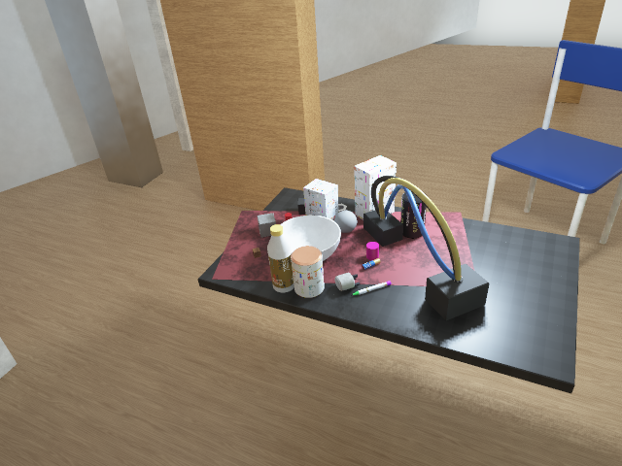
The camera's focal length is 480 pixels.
Operator: Distance between the bottle at pixel (280, 260) and the box at pixel (321, 199) please
Answer in metres. Roughly is fine.
Robot: Approximately 0.3 m.
Operator: From the camera, how far is the cube at pixel (265, 223) in metres? Roughly is fine.
Robot: Approximately 1.4 m.
Operator: Let me check the distance from the cube at pixel (265, 223) to the spot at (350, 183). Answer in metres. Roughly is fine.
Robot: Approximately 1.6 m.
Operator: Camera-to-box at pixel (321, 199) range in metres? Roughly is fine.
Robot: Approximately 1.3 m.
